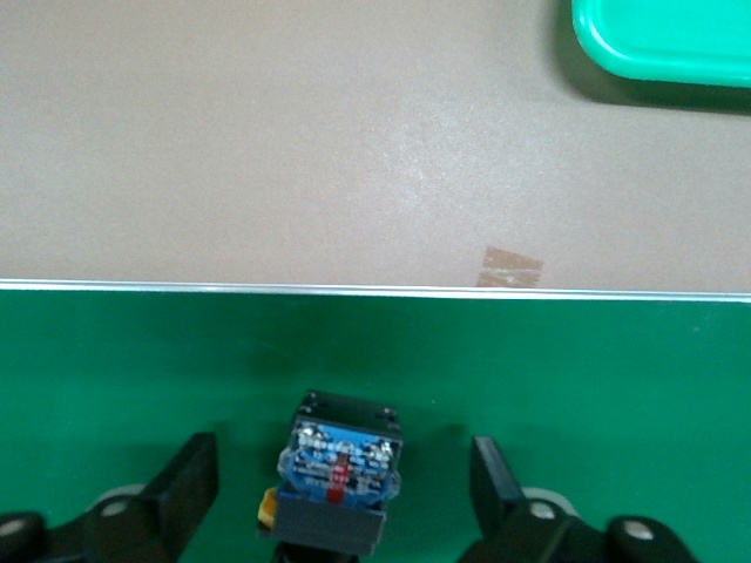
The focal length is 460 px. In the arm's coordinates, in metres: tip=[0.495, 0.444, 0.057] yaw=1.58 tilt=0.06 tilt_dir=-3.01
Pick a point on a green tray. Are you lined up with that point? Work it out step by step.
Green tray: at (695, 41)
Going straight down, the gripper lands at: (348, 448)
Error right in the picture: about 0.164 m
Error up in the picture: about 0.170 m
Picture right, in the arm's axes = (cos(yaw), sin(yaw)) = (cos(1.58), sin(1.58)) = (-0.009, 1.000)
Picture up, in the arm's axes = (-sin(yaw), cos(yaw)) = (-1.000, -0.009)
Move = error right * picture right + error up * picture up = 0.164 * (-0.009, 1.000) + 0.170 * (-1.000, -0.009) = (-0.171, 0.162) m
New position = tip + move = (0.495, 0.444) + (-0.171, 0.162) = (0.324, 0.606) m
Length of the move = sqrt((-0.171)^2 + 0.162^2) = 0.236 m
Lined up (within 0.02 m)? 0.236 >= 0.02, so no
